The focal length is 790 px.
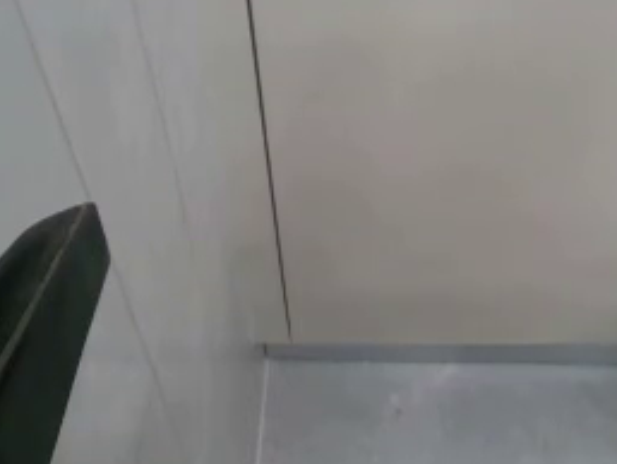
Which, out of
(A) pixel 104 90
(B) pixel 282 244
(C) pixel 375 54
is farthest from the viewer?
(B) pixel 282 244

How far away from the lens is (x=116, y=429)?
1.067 feet

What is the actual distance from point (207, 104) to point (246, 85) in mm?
27

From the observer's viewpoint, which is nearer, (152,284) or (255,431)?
(152,284)

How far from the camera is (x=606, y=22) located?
45.7 centimetres

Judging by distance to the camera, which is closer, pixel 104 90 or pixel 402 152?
pixel 104 90

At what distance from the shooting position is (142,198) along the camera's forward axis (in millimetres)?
360

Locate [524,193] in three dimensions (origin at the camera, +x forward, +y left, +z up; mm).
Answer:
(567, -158, 28)

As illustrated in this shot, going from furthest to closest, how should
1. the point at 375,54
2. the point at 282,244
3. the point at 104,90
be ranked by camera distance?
the point at 282,244
the point at 375,54
the point at 104,90

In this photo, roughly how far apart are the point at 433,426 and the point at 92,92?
57.6 centimetres

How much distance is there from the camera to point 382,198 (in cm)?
57.5

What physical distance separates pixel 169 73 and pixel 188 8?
0.188 ft

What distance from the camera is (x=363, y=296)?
67.0cm

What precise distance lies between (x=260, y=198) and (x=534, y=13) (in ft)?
0.755

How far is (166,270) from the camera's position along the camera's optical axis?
40.1 centimetres

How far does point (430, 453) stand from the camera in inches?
29.60

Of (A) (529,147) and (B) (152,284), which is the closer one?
(B) (152,284)

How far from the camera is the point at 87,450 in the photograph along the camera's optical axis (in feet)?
0.978

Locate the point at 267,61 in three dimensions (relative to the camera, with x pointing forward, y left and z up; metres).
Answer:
(0.486, 0.025, 0.105)

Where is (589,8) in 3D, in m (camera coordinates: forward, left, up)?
(0.451, -0.163, 0.129)

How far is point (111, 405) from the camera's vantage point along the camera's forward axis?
0.318 meters

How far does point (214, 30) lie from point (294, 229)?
18.4 centimetres

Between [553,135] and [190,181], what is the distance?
245 millimetres
